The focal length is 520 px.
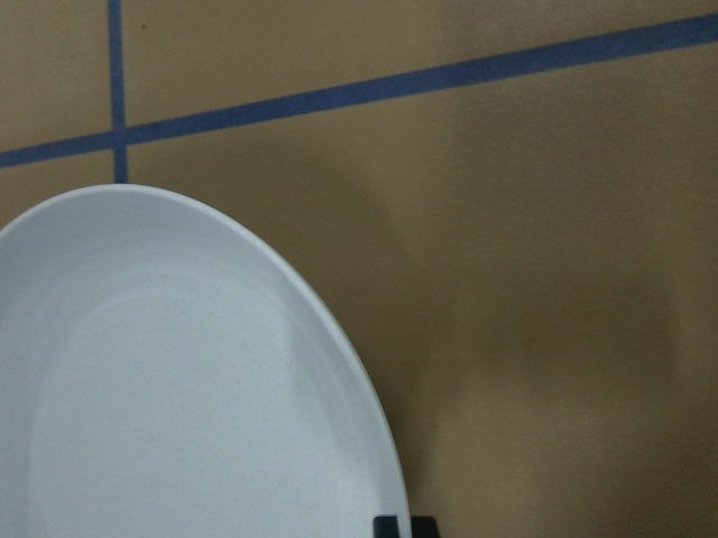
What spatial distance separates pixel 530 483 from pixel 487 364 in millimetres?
49

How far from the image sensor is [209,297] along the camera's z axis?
0.667 ft

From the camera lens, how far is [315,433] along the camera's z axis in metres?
0.19

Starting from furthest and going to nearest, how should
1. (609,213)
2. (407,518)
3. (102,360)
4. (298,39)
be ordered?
(298,39)
(102,360)
(609,213)
(407,518)

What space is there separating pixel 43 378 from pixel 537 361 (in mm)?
211

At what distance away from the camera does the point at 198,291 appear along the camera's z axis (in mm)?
204

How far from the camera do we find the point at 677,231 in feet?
0.61

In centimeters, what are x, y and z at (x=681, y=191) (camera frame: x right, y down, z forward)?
(11.6, -2.7, 18.6)

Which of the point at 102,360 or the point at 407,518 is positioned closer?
the point at 407,518

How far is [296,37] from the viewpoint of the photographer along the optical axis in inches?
9.57

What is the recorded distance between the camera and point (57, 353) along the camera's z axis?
22.5 cm

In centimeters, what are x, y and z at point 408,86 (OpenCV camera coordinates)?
(2.1, -7.8, 22.3)

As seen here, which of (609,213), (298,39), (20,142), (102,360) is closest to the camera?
(609,213)

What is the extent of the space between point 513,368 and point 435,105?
0.11 metres

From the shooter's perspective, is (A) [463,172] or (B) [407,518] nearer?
(B) [407,518]

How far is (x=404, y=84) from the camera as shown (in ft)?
0.73

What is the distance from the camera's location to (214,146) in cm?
26.1

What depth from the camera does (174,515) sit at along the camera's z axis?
0.681 feet

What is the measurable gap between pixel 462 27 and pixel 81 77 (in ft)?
0.71

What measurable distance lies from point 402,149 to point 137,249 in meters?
0.12

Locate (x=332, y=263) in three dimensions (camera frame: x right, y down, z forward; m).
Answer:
(-0.013, -0.002, 0.236)

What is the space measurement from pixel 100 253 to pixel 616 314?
0.661 ft

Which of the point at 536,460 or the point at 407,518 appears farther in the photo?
the point at 536,460
